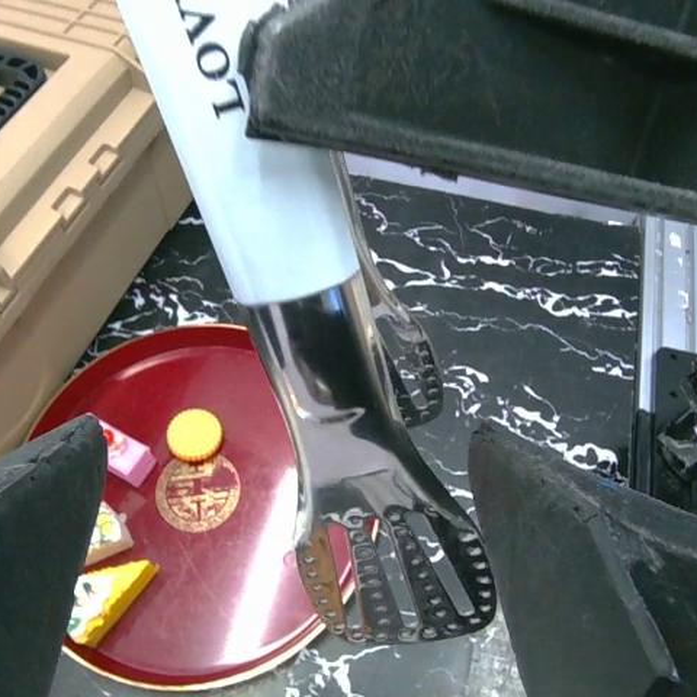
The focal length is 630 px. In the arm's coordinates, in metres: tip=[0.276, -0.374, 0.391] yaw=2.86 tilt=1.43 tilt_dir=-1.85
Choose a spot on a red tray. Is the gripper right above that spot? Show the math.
Red tray: at (218, 620)
Going straight down, the gripper lands at: (284, 429)
Gap right in the image ≈ -0.060 m
Gap up in the image ≈ 0.014 m, ignoring height (the point only appears below the landing spot because of the viewpoint)
Image right, in the arm's axes = (cos(yaw), sin(yaw)) = (cos(2.86), sin(2.86)) = (-0.961, 0.278)
Image up, in the arm's axes = (-sin(yaw), cos(yaw)) = (-0.278, -0.961)
Move = gap right × image right + gap up × image up = -0.060 × (-0.961, 0.278) + 0.014 × (-0.278, -0.961) = (0.054, -0.030) m
Goal = tip + move = (0.276, -0.374) + (0.054, -0.030) = (0.330, -0.404) m
Length of the move = √(0.054² + (-0.030)²) = 0.062 m
Lined up (within 0.02 m)? 0.062 ≥ 0.02, so no
